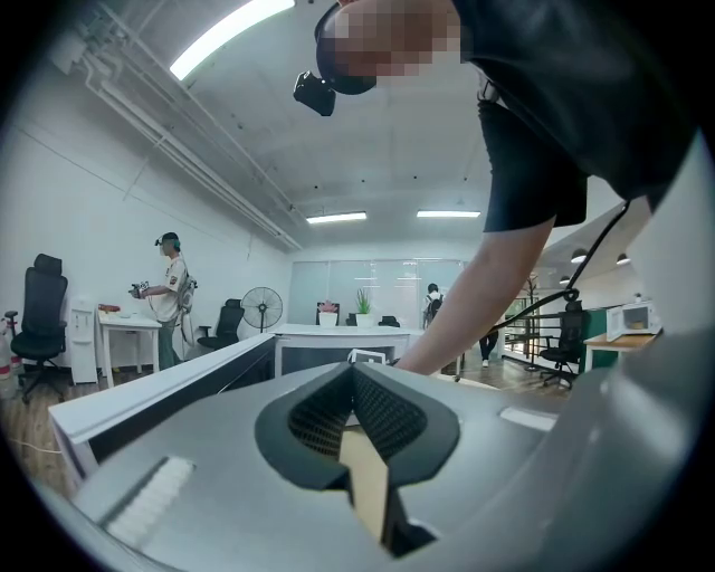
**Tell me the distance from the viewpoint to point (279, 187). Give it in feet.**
11.3 feet.

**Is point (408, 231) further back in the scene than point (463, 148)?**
Yes.

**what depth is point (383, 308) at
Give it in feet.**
13.3 feet.

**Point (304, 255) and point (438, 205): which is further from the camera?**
Point (304, 255).

